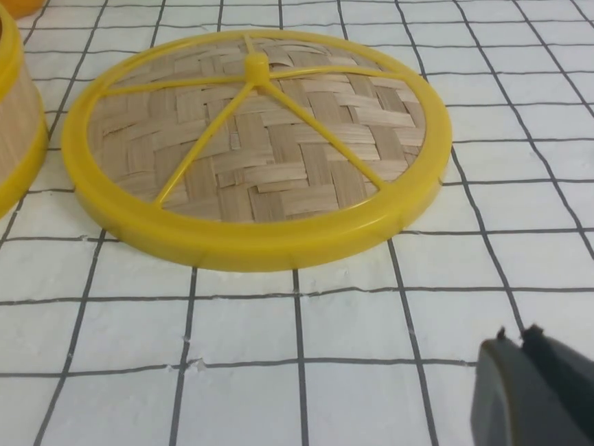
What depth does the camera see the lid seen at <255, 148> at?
about 328 mm
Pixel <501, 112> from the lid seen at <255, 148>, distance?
about 174 mm
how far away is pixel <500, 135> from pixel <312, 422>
about 227 mm
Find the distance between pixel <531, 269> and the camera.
about 306 mm
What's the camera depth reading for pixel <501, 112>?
about 407 mm
